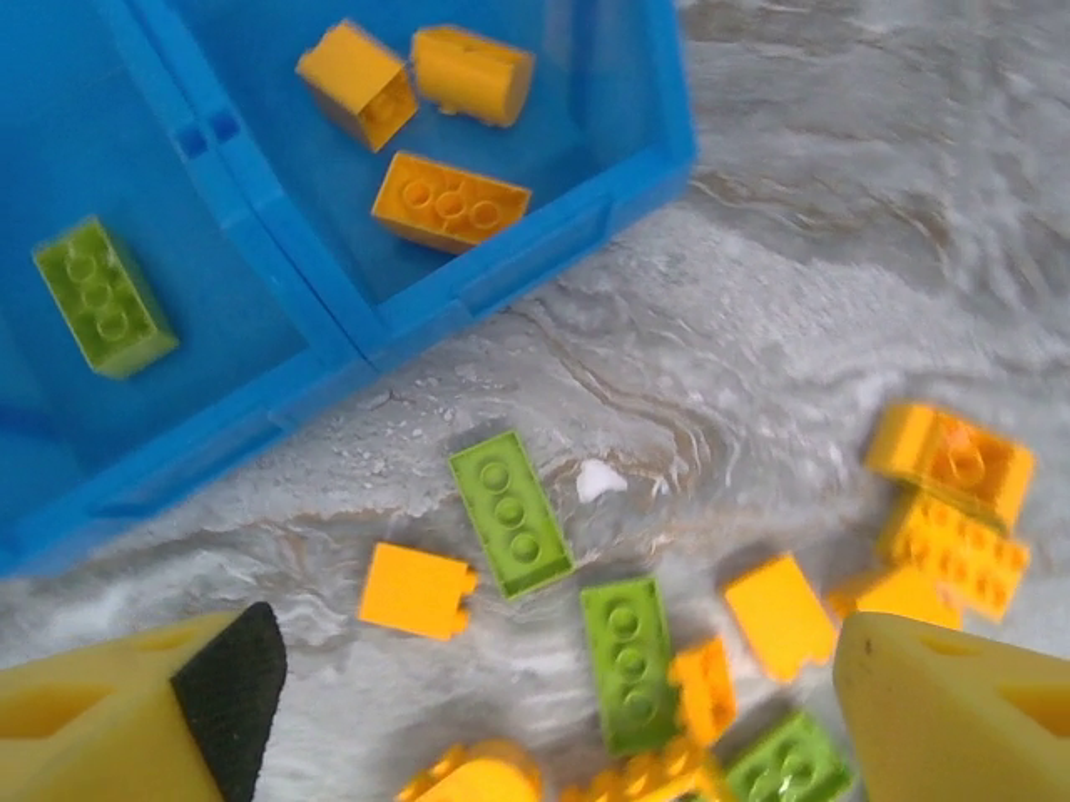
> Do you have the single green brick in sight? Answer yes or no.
Yes
